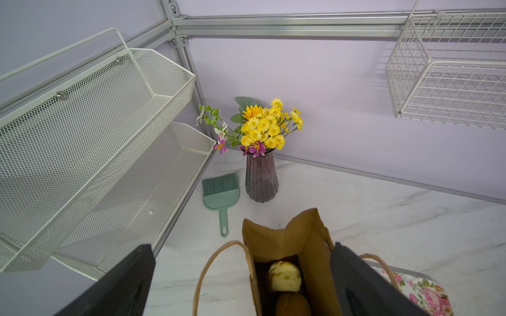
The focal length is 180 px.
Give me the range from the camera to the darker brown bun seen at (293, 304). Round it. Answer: 34 centimeters
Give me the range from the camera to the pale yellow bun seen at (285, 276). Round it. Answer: 35 centimeters
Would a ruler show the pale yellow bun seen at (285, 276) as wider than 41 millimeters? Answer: yes
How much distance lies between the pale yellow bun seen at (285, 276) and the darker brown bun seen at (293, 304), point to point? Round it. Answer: 5 centimeters
